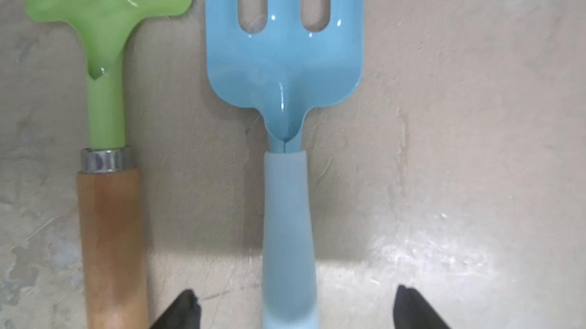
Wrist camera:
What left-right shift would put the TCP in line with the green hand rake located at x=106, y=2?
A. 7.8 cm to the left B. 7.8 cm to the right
A
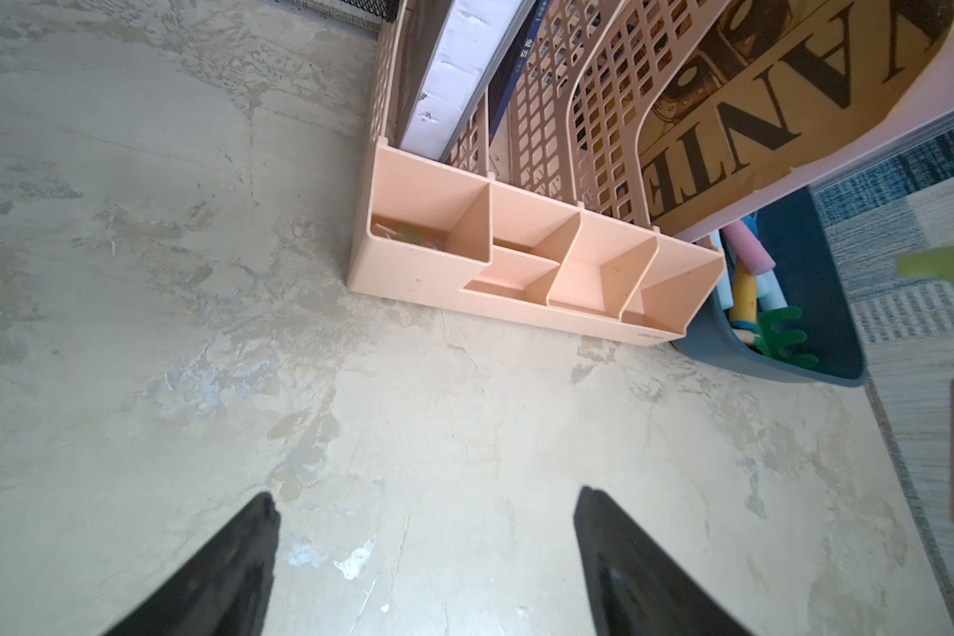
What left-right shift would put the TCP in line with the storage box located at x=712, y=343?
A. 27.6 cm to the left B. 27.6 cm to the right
B
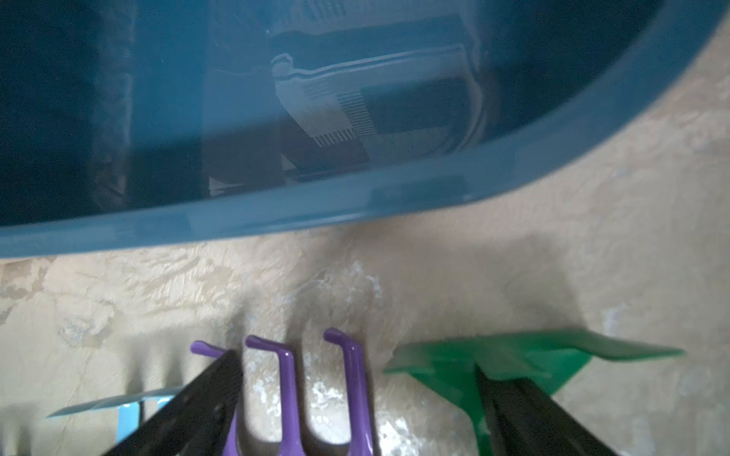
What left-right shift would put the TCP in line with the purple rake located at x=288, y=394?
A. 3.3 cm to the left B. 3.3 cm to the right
A
